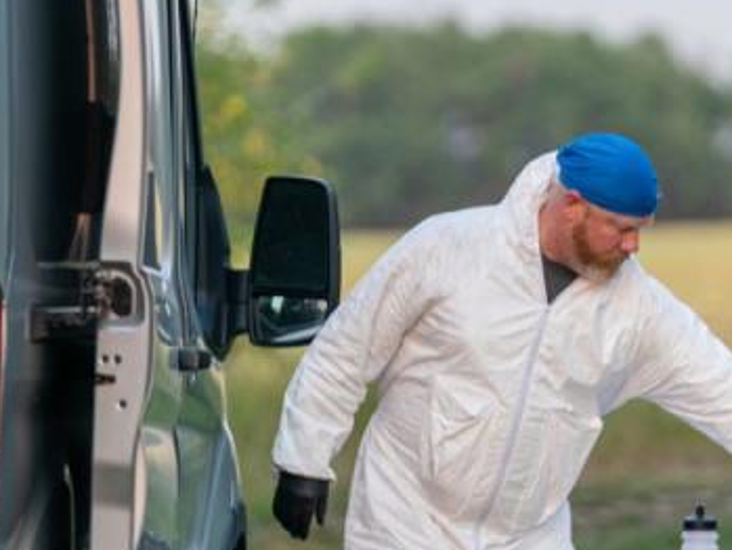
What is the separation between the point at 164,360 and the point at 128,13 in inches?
42.7

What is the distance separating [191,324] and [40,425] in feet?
6.80

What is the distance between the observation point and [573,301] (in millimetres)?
15083

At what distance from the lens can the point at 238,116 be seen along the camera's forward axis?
152 feet

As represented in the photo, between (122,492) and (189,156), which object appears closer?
(122,492)

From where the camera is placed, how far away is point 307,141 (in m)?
60.5

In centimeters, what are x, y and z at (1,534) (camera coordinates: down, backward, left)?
(46, -1215, 65)

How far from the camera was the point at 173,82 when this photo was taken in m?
14.5

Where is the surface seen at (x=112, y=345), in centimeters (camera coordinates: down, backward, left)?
(13, -1283, 47)

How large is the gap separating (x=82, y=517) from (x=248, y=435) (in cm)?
3357

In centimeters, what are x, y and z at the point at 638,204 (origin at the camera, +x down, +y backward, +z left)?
(-15, -1474, -58)

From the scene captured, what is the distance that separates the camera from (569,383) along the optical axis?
1514cm

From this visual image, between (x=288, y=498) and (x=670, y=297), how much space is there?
3.41ft

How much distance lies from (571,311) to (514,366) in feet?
0.57

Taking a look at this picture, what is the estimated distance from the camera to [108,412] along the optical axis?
12.8 meters

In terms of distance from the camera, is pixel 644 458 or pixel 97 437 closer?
pixel 97 437

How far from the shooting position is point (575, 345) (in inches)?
595

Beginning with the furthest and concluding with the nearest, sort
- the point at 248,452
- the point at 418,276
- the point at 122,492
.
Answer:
1. the point at 248,452
2. the point at 418,276
3. the point at 122,492

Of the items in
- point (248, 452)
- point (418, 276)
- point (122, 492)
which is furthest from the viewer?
point (248, 452)

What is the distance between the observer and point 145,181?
1283cm

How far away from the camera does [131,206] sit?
12784 millimetres

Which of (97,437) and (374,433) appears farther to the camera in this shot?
(374,433)

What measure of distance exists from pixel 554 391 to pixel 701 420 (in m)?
0.58
